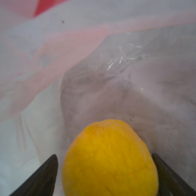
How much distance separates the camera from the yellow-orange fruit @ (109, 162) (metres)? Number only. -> 0.067
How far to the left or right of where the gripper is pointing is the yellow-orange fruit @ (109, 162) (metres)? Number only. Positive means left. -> -0.004
